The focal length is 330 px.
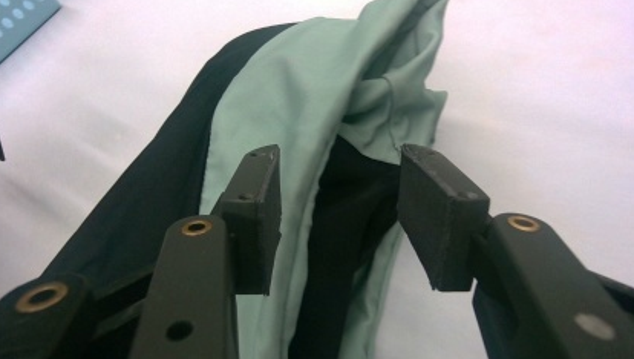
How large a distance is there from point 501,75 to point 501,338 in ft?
0.677

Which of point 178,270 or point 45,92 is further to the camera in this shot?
point 45,92

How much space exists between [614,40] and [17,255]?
43.8cm

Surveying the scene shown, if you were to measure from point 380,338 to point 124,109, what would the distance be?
0.898 ft

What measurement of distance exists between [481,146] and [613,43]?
0.113 m

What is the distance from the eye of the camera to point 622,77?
0.201 metres

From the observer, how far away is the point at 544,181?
0.183m

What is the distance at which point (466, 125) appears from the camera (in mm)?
209

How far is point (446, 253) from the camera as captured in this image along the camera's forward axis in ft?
0.253

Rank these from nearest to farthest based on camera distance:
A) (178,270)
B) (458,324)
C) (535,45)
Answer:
(178,270) < (458,324) < (535,45)

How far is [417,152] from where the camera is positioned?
97mm

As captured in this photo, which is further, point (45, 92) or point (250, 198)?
point (45, 92)

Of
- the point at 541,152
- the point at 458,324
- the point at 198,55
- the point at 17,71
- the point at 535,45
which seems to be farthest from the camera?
the point at 17,71

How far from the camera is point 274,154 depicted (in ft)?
0.327

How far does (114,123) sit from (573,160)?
0.336 m

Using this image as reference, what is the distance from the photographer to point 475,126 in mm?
208

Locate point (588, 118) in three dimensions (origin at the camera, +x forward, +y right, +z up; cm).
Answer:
(19.4, 15.9, 3.6)

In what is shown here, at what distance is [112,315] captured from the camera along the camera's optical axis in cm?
6.3

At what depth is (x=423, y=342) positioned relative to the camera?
16.0cm

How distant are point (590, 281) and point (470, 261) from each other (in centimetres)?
2.2

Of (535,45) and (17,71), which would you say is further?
(17,71)

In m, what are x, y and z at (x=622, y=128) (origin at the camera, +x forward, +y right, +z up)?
(0.187, 0.172, 0.029)

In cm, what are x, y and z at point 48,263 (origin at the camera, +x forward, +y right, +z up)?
(23.4, -19.1, -5.9)
